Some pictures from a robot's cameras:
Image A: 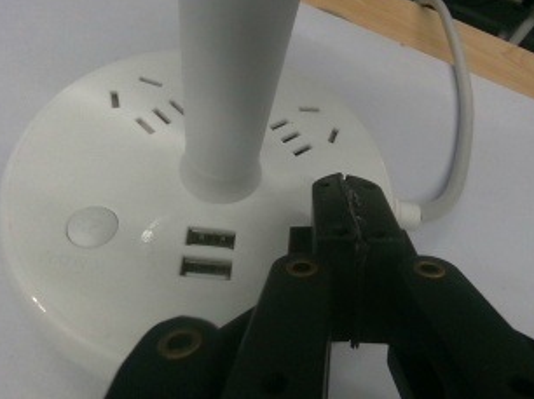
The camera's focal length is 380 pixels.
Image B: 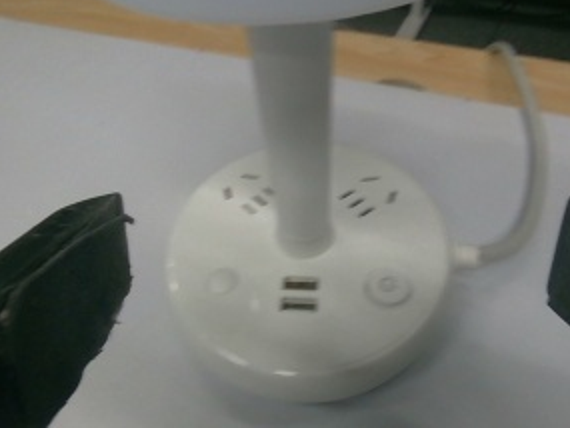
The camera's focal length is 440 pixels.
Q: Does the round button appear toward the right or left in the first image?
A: left
